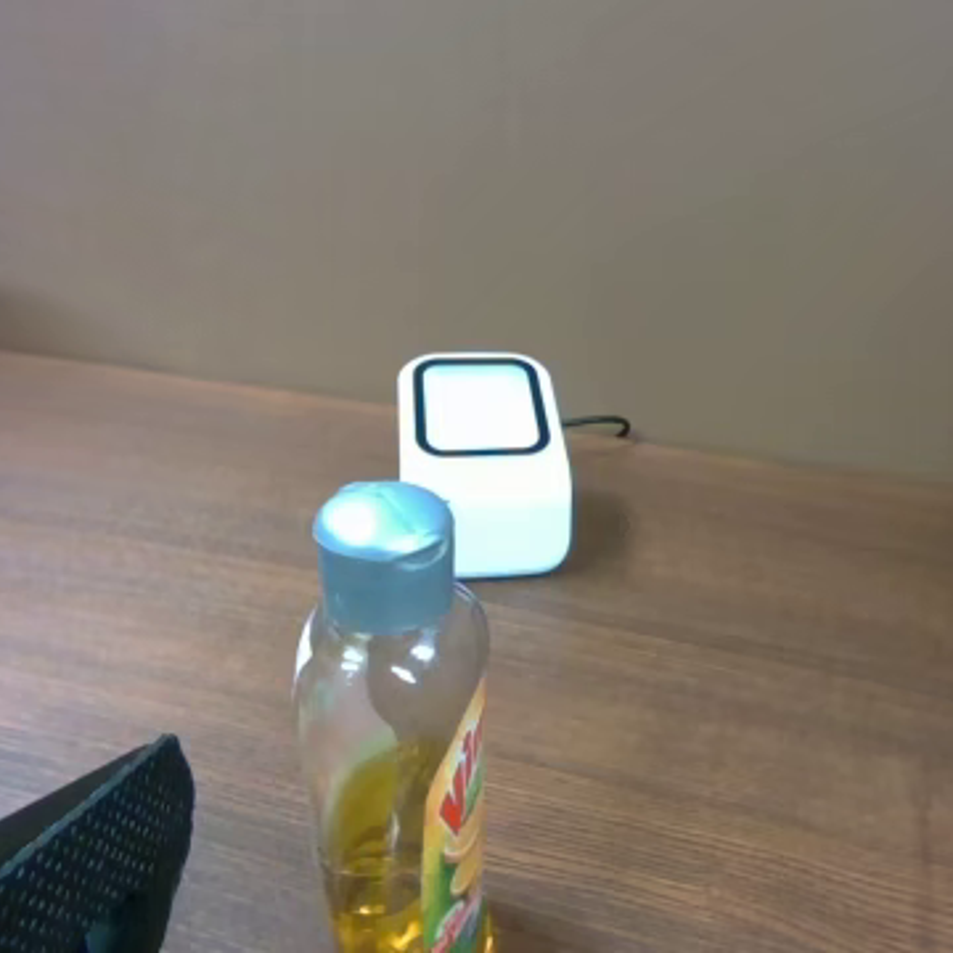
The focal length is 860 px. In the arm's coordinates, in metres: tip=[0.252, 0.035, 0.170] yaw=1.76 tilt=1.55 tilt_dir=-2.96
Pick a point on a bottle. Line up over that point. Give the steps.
Bottle: pixel (398, 636)
Going straight down, the gripper lands: below the picture
Offset right in the picture ≈ -0.044 m
Offset up in the picture ≈ 0.088 m
Picture right, in the arm's axes = (cos(yaw), sin(yaw)) = (cos(1.76), sin(1.76)) = (-0.188, 0.982)
Picture up, in the arm's axes = (-sin(yaw), cos(yaw)) = (-0.982, -0.188)
Move = offset right * picture right + offset up * picture up = -0.044 * (-0.188, 0.982) + 0.088 * (-0.982, -0.188) = (-0.078, -0.060) m
New position = tip + move = (0.252, 0.035) + (-0.078, -0.060) = (0.174, -0.025) m
Length of the move = sqrt((-0.078)^2 + (-0.060)^2) = 0.098 m
Already lined up (within 0.02 m)? 0.098 >= 0.02, so no
